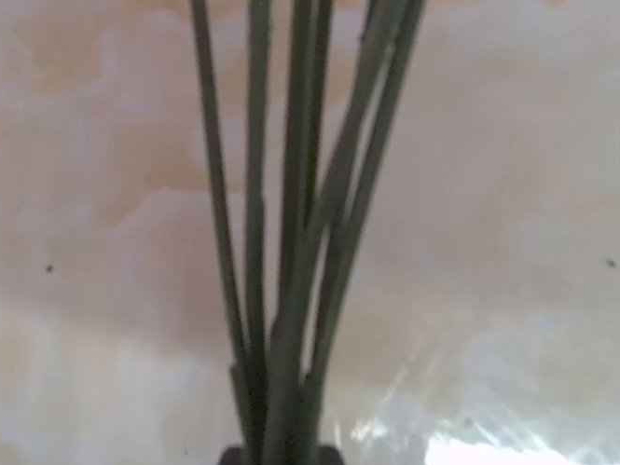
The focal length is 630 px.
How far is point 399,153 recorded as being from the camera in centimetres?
10.0

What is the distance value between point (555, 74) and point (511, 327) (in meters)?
0.039

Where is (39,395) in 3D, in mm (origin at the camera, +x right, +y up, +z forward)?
(-52, -28, 122)

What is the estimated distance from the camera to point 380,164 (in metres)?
0.100

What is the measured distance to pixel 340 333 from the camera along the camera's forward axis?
0.111 meters

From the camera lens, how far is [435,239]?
0.343 feet

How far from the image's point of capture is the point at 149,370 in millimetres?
118

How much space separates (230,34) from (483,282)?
0.183 feet

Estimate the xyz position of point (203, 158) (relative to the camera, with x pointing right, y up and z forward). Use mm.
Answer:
(-18, 12, 103)

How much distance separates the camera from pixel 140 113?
0.102m

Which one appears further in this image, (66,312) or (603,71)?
(66,312)

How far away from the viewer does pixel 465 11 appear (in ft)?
0.302

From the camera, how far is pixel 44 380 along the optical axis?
0.121 metres

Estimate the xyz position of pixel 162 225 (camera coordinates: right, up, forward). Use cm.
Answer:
(-2.6, 0.2, 10.8)

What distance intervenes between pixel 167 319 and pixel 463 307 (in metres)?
0.051

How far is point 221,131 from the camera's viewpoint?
0.102 metres

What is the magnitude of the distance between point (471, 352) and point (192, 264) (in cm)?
4.9

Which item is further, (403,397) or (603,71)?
(403,397)

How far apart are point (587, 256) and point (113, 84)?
0.081 metres
